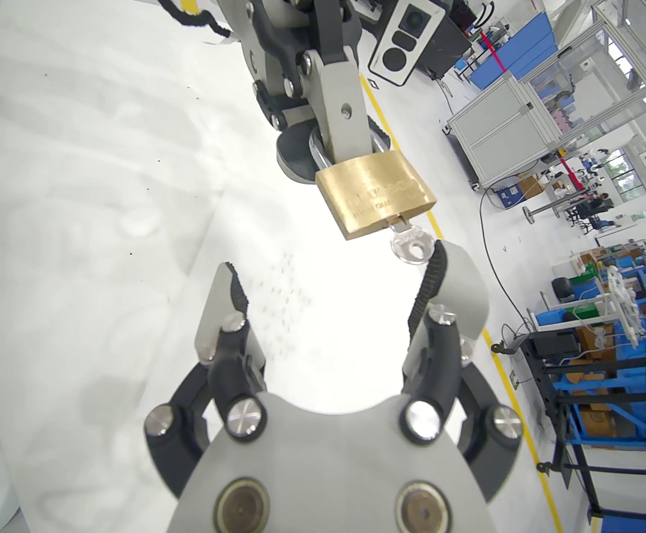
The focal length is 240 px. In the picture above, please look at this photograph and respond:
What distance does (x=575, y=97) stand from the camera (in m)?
2.211

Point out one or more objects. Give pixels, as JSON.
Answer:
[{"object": "key", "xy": [412, 247]}, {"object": "keyhole", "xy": [398, 219]}]

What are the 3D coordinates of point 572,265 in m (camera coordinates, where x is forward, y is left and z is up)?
(3.633, -3.849, -0.199)

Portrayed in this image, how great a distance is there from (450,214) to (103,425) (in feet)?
8.665

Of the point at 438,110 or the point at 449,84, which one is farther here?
the point at 449,84

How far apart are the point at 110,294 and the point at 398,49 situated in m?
0.344

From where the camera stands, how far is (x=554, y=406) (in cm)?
179.8

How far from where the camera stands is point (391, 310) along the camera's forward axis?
43.5 cm

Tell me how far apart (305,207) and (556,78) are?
11.356 ft

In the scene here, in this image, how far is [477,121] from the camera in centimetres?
279.6

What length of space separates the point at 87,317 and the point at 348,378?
318 mm

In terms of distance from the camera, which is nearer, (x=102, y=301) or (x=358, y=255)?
(x=102, y=301)

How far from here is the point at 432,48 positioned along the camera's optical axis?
324.8 cm

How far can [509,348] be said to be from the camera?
177.6 cm

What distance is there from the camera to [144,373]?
8.85 inches

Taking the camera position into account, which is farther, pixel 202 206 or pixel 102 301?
pixel 202 206

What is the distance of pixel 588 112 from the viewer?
84.93 inches

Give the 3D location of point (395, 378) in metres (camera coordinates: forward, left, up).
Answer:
(0.386, -0.108, -0.203)
